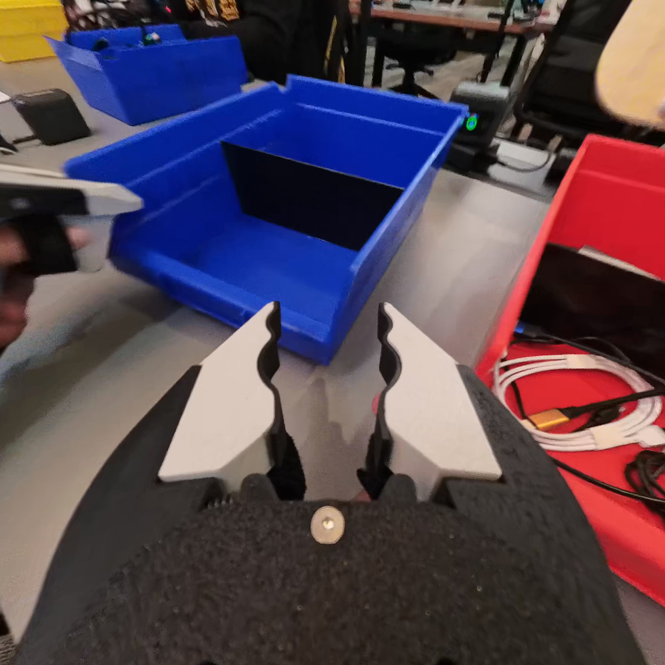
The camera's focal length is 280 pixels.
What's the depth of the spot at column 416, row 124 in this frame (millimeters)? Approximately 301mm
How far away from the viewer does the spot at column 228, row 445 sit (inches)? Approximately 2.6in
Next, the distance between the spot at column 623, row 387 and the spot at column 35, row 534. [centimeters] Approximately 38.3cm
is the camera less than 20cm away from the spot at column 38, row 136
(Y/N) N
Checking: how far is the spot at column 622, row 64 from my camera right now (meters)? Approximately 0.238m
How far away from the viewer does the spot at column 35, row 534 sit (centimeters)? Approximately 14.8cm
